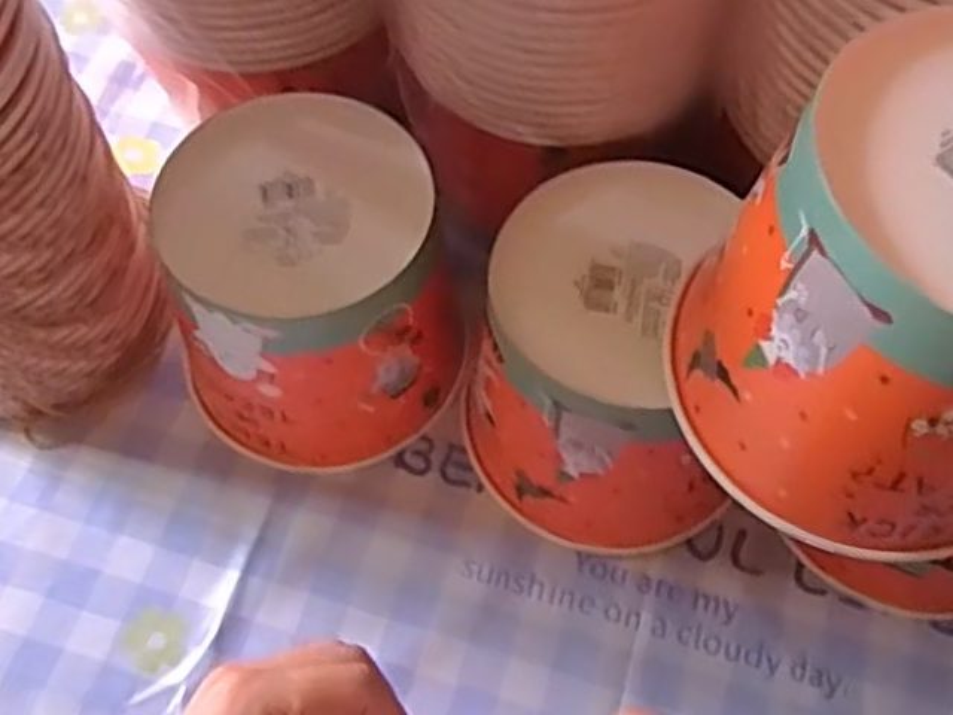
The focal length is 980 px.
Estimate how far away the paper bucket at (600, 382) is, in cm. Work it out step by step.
Edge pixels: (610, 161), (610, 555)
Actual span ~ 19.4 cm
Apparent span = 555 - 161 = 394 px
Distance from the camera = focal length * actual span / apparent span = 980 * 19.4 / 394 = 48.3 cm
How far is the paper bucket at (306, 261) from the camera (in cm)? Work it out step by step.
Edge pixels: (306, 94), (306, 471)
Actual span ~ 19.3 cm
Apparent span = 471 - 94 = 377 px
Distance from the camera = focal length * actual span / apparent span = 980 * 19.3 / 377 = 50.2 cm
